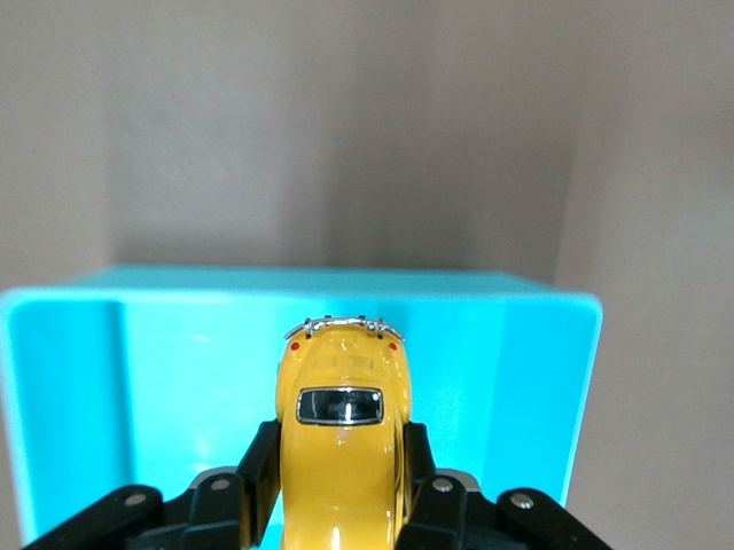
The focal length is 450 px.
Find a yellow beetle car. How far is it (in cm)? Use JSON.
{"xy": [342, 394], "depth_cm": 13.6}
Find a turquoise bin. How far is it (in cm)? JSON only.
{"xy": [139, 367], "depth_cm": 31.4}
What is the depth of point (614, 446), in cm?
41.9
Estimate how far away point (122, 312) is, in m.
0.302
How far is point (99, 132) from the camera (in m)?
0.277
